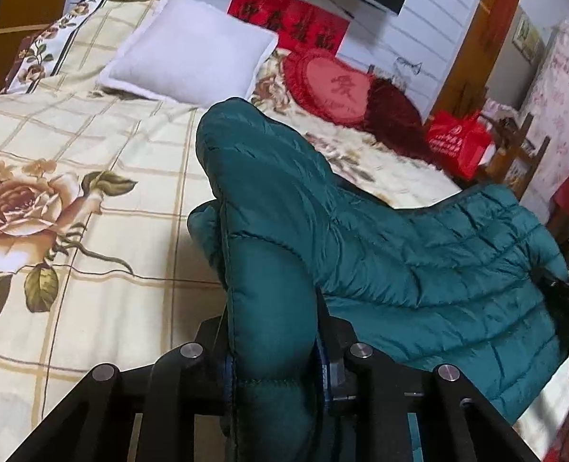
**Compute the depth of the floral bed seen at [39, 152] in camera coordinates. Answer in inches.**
12.0in

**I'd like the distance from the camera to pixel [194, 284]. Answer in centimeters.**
26.2cm

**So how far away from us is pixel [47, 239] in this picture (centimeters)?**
22.5cm

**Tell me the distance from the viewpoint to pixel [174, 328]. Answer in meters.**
0.220m

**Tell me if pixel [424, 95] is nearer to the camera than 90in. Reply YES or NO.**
YES

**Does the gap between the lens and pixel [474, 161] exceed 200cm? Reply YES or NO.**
NO

